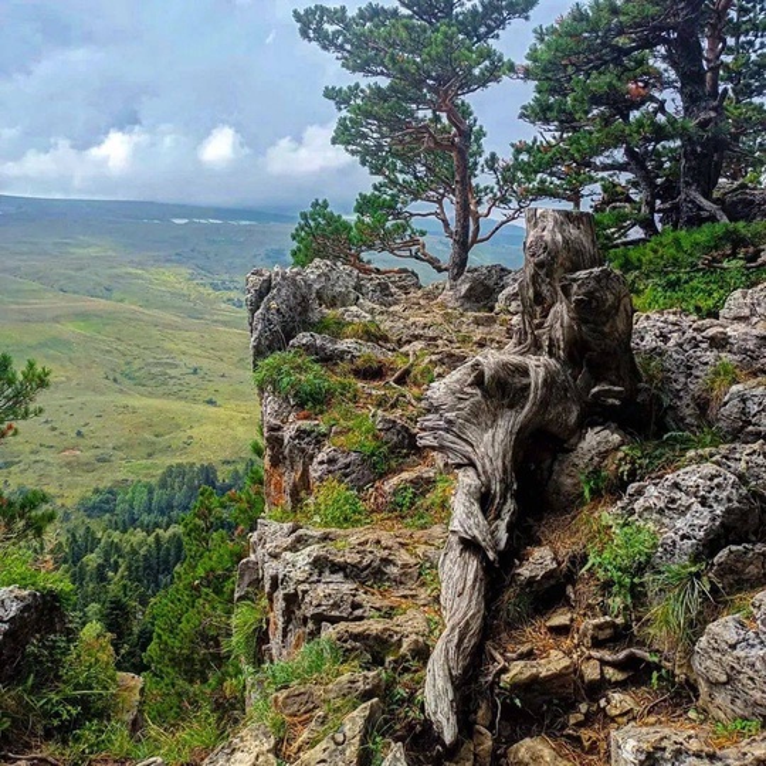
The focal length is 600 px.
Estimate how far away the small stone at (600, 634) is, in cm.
498.4
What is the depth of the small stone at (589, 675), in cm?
472.9
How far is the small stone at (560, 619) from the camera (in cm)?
527.0
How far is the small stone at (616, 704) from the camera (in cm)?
449.6
